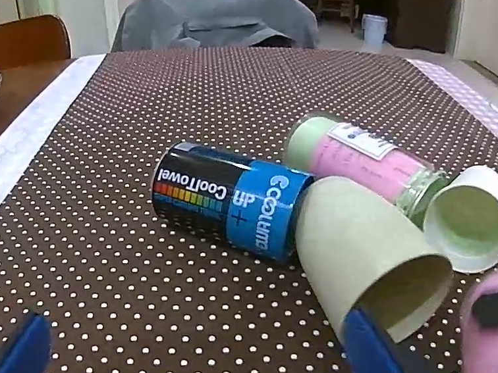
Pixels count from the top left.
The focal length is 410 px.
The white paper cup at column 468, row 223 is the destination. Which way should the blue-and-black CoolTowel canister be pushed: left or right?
right
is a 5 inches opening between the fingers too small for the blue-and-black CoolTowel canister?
no
